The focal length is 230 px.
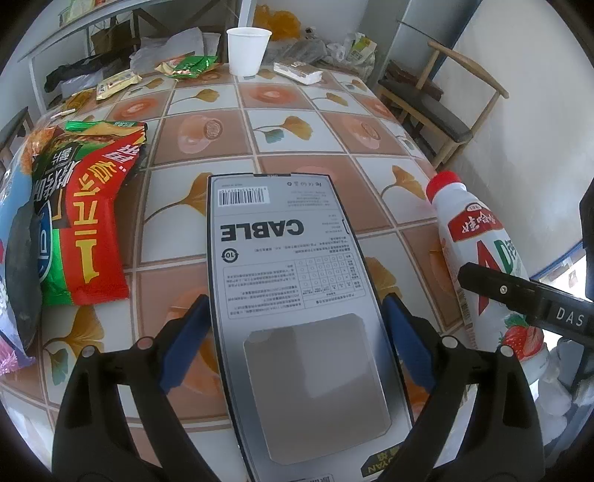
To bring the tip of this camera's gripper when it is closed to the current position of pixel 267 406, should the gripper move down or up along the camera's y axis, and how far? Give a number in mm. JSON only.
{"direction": "down", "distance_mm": 35}

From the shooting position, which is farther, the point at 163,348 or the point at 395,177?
the point at 395,177

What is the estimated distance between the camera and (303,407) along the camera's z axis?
0.258 feet

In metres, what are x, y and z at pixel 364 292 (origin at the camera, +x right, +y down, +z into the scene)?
(0.033, 0.027, 0.110)

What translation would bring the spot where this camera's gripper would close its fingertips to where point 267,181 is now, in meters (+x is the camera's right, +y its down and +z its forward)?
(-0.018, -0.070, 0.006)

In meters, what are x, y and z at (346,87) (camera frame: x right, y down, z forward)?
(0.096, -0.293, 0.370)

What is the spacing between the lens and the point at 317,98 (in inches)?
11.98

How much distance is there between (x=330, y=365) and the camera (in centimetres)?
9.0

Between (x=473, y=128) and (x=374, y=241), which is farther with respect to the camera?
(x=473, y=128)

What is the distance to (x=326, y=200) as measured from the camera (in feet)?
0.45

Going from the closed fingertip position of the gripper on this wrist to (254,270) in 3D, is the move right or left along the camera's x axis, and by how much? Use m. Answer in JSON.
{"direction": "left", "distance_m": 0.020}

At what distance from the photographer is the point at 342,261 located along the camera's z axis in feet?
0.39

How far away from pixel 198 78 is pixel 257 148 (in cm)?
23.4

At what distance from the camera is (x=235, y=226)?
0.381ft

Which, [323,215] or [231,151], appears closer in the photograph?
[323,215]

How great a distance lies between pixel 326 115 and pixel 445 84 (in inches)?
62.56

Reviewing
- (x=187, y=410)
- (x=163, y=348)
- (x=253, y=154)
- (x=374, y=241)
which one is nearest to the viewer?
(x=163, y=348)

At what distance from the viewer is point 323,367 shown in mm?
89

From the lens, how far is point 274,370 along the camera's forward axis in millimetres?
84

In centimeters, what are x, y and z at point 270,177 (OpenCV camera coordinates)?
(-1.6, -3.7, 13.8)

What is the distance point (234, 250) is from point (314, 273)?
40 millimetres

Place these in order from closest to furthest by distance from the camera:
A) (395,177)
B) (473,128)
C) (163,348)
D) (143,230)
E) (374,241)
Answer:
(163,348), (143,230), (374,241), (395,177), (473,128)

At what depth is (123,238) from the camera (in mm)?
131

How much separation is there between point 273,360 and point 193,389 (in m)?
0.06

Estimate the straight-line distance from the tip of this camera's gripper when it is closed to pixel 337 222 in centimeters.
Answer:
5.0

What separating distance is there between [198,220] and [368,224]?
13.2cm

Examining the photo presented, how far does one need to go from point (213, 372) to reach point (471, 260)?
0.18 m
